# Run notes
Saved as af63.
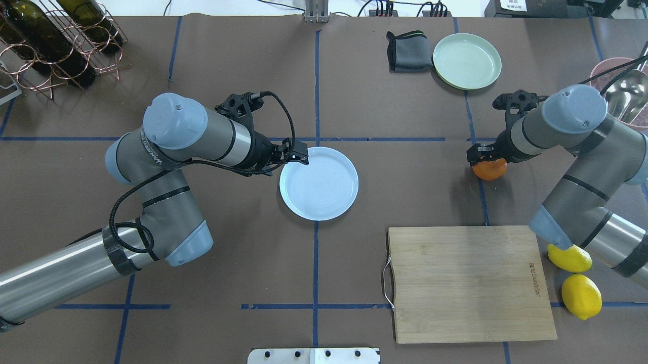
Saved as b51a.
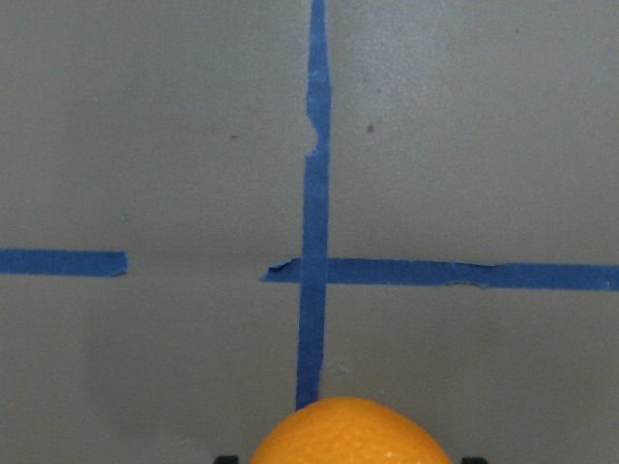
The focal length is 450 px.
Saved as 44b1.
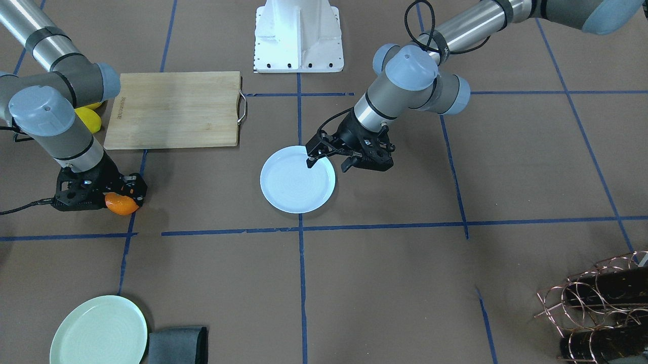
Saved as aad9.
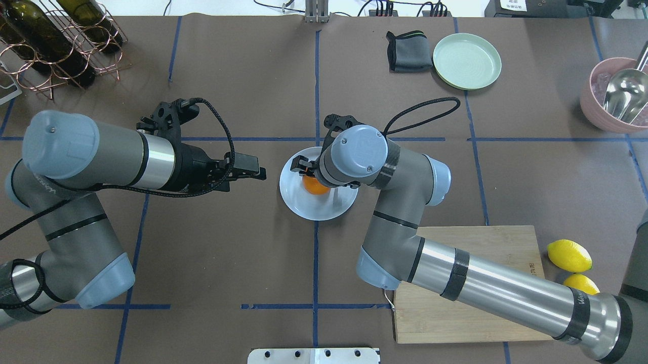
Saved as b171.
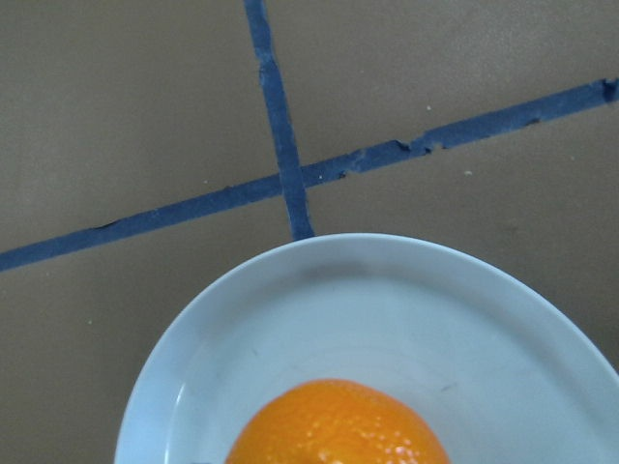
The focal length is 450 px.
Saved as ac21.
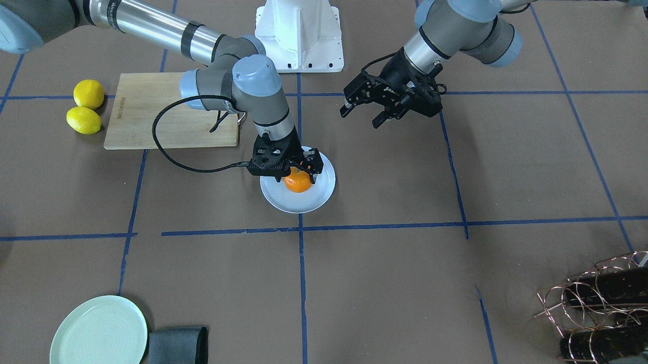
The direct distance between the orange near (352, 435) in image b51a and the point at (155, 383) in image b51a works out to 8 centimetres.
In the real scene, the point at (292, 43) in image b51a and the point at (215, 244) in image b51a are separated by 9 centimetres, point to point.
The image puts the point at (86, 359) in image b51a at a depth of 17 centimetres.
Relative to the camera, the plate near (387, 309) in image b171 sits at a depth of 17 centimetres.
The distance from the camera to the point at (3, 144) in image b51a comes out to 18 centimetres.
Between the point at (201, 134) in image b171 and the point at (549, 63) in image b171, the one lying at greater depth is the point at (201, 134) in image b171.
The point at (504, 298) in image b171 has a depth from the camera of 15 centimetres.
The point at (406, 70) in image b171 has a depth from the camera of 19 centimetres.
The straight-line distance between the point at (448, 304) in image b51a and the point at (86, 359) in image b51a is 14 centimetres.
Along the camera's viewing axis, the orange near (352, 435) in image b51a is 13 centimetres out.
